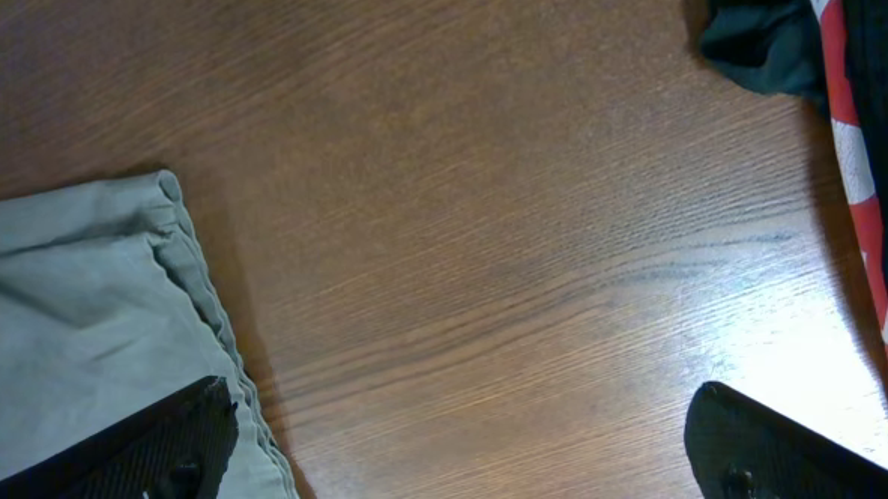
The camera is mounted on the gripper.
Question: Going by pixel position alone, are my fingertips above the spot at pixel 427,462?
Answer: yes

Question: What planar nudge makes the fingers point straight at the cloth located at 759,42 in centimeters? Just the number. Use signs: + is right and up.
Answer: 13.7, 5.6

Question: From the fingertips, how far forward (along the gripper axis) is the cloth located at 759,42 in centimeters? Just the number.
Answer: 16.8

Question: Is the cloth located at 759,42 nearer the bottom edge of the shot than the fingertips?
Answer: no

